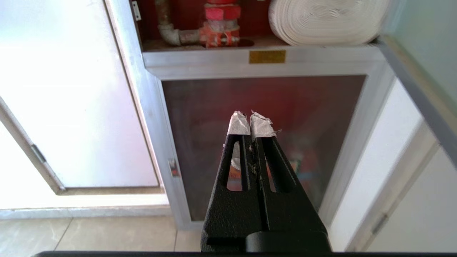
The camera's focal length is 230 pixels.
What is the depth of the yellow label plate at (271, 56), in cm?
58.8
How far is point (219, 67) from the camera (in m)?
0.599
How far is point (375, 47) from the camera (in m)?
0.567
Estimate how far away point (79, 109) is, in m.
0.932
